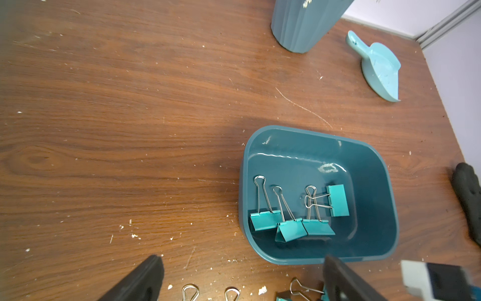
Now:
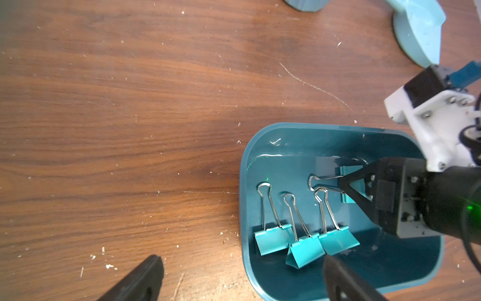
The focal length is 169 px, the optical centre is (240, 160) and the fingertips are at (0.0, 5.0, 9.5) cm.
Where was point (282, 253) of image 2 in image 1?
[273, 233]
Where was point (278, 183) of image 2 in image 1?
[269, 178]
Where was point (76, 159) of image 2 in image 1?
[114, 147]
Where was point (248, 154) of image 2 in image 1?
[248, 149]
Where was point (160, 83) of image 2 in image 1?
[184, 95]
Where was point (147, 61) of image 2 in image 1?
[174, 78]
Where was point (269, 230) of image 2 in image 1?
[262, 213]
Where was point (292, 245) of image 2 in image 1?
[280, 224]
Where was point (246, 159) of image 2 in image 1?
[246, 154]
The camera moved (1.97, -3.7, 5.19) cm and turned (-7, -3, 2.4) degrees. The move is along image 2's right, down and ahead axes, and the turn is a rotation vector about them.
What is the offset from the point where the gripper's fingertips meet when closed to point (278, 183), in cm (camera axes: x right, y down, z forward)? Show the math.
Same point in image 1: (269, 178)
Lens distortion: small
Corrected for the turn = (269, 178) rotated by (7, 3, -2.4) degrees = (278, 156)
Disparity in y = 156 - 183 = -27 px
Pixels from centre = 156 - 160 = -4 px
Depth = (focal length * move down - pixels from centre * move ahead) / disparity = (169 * (-3.7) - (-4) * 5.19) / (-27) = (-625.3 - (-20.76)) / (-27) = -604.54 / (-27) = 22.4 cm
Right of the camera ~ 5.0 cm
Down from the camera ~ 2.9 cm
From the fingertips = (right, down, depth) - fingertips = (5.0, 2.9, 22.4) - (0.0, 5.0, 9.5) = (5.0, -2.1, 12.9) cm
Would closing now pinch that exact spot? no
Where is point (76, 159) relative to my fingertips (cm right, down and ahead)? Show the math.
Same point in image 1: (114, 147)
Lens distortion: small
Corrected for the turn = (114, 147) rotated by (7, 3, -2.4) degrees = (125, 132)
Disparity in x = 125 - 76 = 49 px
Pixels from centre = 125 - 240 = -115 px
Depth = (focal length * move right - pixels from centre * move ahead) / disparity = (169 * 1.97 - (-115) * 5.19) / 49 = (332.93 - (-596.85)) / 49 = 929.78 / 49 = 19.0 cm
Right of the camera = (x - centre x) * depth / focal length = (76 - 240) * 19.0 / 169 = -18.4 cm
Down from the camera = (y - centre y) * depth / focal length = (159 - 160) * 19.0 / 169 = -0.1 cm
From the fingertips = (right, down, depth) - fingertips = (-18.4, -0.1, 19.0) - (0.0, 5.0, 9.5) = (-18.4, -5.1, 9.5) cm
Would closing now pinch that exact spot? no
